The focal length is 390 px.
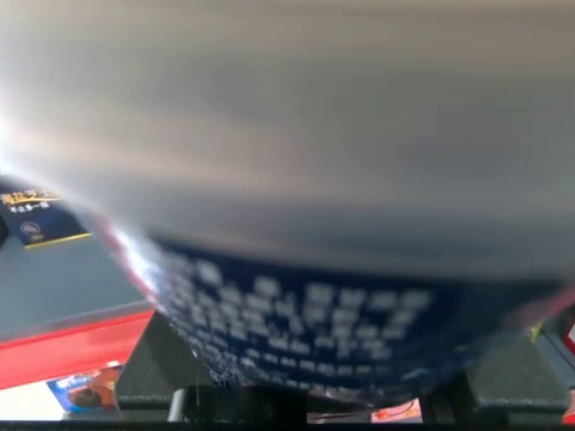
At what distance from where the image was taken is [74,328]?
0.304 metres

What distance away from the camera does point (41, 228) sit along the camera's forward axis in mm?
374

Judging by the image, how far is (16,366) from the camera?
304 mm

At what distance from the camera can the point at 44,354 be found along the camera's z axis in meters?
0.304

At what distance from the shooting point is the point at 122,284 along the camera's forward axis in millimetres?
333

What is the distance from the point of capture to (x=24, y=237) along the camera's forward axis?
0.376 m

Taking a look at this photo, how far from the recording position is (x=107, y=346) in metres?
0.309

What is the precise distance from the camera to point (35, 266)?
0.362 metres

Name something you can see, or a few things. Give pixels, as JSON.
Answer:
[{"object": "navy crisp tube", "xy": [308, 323]}]
